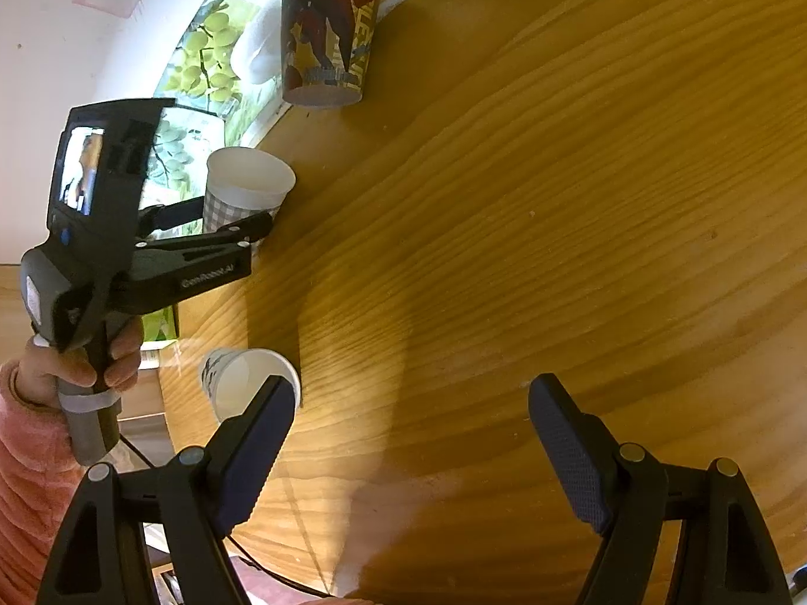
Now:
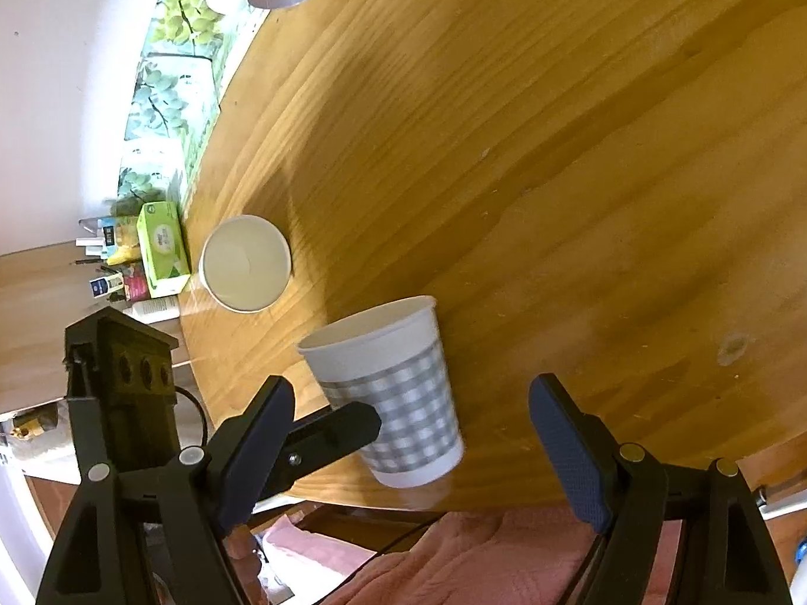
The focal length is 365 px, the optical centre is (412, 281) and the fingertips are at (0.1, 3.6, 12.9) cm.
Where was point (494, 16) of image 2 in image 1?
[568, 235]
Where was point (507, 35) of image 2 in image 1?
[577, 265]
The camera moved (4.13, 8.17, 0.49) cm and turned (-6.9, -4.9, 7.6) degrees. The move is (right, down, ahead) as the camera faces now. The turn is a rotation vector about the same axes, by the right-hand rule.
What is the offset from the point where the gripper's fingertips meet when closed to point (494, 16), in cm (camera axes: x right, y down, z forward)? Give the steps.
In image 1: (568, 235)
Lens distortion: too large to triangulate
Estimated depth: about 14.2 cm
Right of the camera: about 4.0 cm
Down from the camera: about -13.1 cm
From the fingertips = (right, down, depth) - fingertips = (4.0, -13.1, 14.2) - (0.1, 3.6, 12.9) = (3.9, -16.7, 1.3) cm
Between the fingers? no
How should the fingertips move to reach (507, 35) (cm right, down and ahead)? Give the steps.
In image 1: (577, 265)
Lens distortion: too large to triangulate
Estimated depth: about 14.1 cm
Right of the camera: about 4.5 cm
Down from the camera: about -11.7 cm
From the fingertips = (right, down, depth) - fingertips = (4.5, -11.7, 14.1) - (0.1, 3.6, 12.9) = (4.4, -15.3, 1.2) cm
Between the fingers? no
